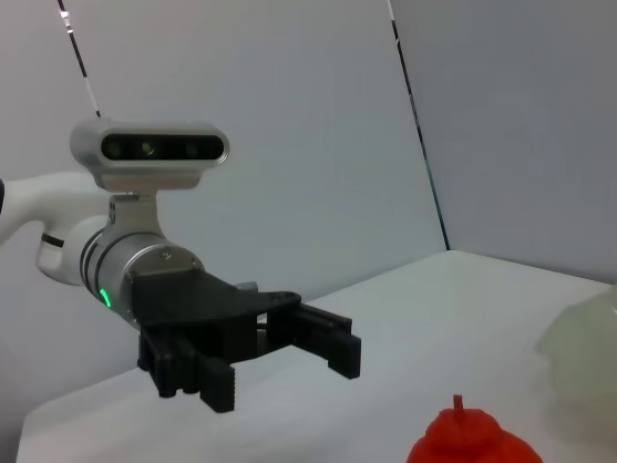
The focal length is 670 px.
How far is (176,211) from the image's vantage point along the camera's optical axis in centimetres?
86.7

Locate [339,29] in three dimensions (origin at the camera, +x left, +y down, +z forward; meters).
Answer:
(-0.041, -0.267, 0.887)

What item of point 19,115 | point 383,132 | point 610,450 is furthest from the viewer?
point 383,132

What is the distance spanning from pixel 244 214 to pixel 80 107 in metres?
0.239

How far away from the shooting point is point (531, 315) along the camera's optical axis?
668 mm

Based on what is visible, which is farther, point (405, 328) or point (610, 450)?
point (405, 328)

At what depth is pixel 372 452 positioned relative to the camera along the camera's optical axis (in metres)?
0.504

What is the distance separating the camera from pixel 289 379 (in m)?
0.679

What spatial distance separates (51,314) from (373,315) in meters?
0.395

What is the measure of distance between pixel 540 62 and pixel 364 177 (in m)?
0.304

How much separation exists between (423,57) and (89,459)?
61.2 centimetres

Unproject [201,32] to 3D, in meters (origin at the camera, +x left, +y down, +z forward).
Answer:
(0.134, -0.248, 0.841)

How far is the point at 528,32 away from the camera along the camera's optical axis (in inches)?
27.02

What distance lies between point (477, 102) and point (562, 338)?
1.288 feet

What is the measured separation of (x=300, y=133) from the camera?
89.3 centimetres

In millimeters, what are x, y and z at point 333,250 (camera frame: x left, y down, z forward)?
(-35, 27, 930)

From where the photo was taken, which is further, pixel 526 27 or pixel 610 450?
pixel 526 27

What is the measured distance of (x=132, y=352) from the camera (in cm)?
86.6

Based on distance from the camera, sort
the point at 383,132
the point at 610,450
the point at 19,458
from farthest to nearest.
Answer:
1. the point at 383,132
2. the point at 19,458
3. the point at 610,450

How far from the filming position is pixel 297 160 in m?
0.898

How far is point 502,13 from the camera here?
0.712 m

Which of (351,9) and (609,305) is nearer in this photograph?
(609,305)

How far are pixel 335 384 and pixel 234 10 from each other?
1.598 ft
